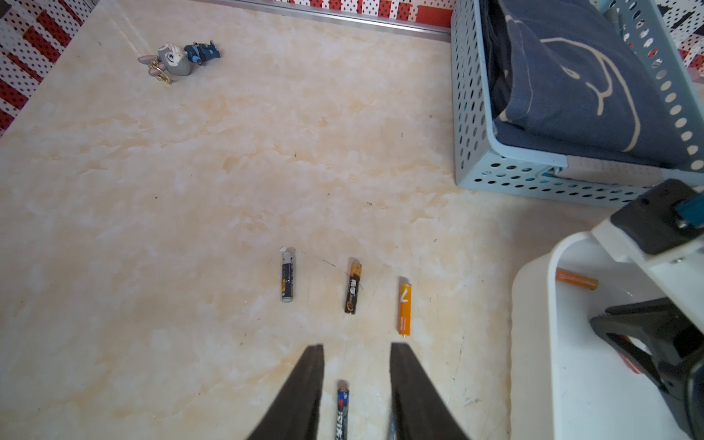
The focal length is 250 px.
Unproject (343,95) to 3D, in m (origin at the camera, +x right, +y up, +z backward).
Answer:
(-0.015, 0.146, -0.317)

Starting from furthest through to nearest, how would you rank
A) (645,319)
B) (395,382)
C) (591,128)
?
(591,128) → (645,319) → (395,382)

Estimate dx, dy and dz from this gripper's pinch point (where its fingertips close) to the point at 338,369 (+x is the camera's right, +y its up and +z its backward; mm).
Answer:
(-15, -74, -121)

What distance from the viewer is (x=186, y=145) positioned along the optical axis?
0.280 meters

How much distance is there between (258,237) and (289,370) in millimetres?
118

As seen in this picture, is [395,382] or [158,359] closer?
[395,382]

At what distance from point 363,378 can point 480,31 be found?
12.84 inches

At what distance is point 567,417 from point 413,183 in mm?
240

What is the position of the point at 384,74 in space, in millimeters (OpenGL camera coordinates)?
(39, 181, -334)

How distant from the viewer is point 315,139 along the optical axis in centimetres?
29.3

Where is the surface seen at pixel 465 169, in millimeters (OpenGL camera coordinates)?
(114, 46, -259)

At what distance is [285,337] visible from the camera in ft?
0.727

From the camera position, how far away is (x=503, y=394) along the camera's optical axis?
0.709 ft

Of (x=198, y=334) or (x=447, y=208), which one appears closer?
(x=198, y=334)

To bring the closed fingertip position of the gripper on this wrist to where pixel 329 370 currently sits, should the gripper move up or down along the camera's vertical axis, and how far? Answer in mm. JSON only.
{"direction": "down", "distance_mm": 75}

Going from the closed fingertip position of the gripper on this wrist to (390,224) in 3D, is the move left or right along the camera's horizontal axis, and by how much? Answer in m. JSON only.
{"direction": "right", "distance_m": 0.037}

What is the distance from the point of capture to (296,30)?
351 mm

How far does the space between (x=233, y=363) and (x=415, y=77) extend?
37.0cm

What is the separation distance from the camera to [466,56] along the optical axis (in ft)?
0.939

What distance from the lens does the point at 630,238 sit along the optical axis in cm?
16.2

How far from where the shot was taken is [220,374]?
209 mm

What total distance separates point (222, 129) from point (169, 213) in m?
0.105

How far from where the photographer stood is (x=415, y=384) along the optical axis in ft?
0.234

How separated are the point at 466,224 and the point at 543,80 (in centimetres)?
13.4

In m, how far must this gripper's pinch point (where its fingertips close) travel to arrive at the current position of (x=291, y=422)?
0.040

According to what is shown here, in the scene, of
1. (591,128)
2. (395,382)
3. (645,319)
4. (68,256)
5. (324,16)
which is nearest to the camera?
(395,382)

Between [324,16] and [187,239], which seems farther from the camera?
[324,16]
